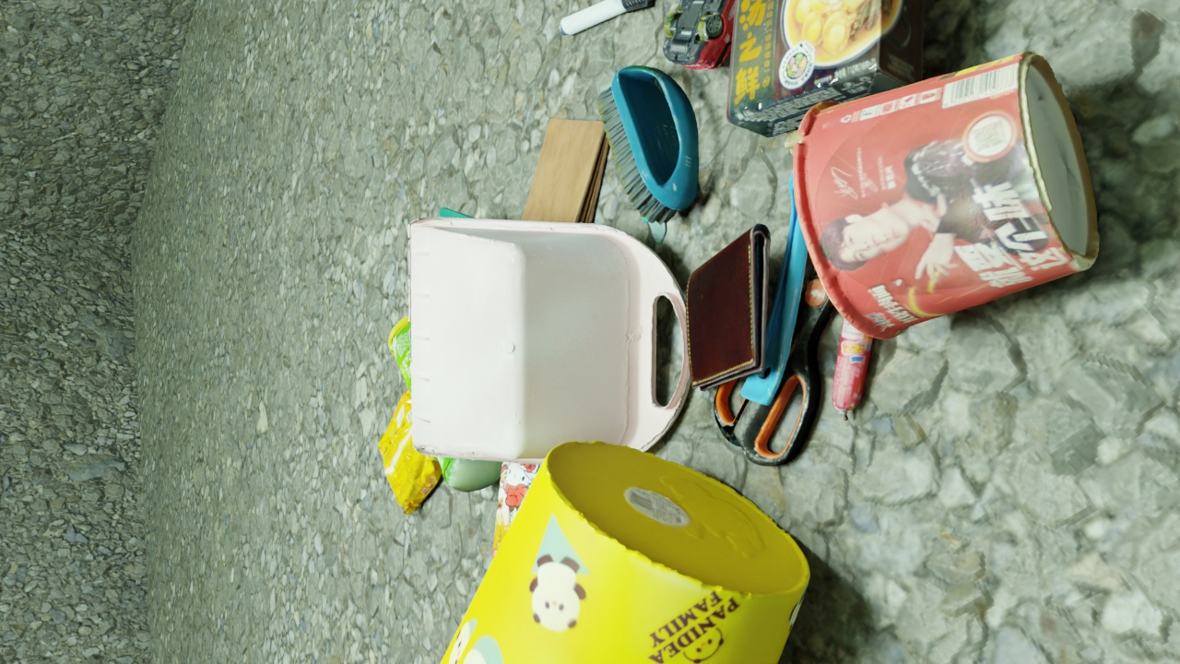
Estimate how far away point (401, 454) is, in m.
0.973
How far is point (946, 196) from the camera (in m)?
0.383
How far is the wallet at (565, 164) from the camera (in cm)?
81.5
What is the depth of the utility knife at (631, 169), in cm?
73.8
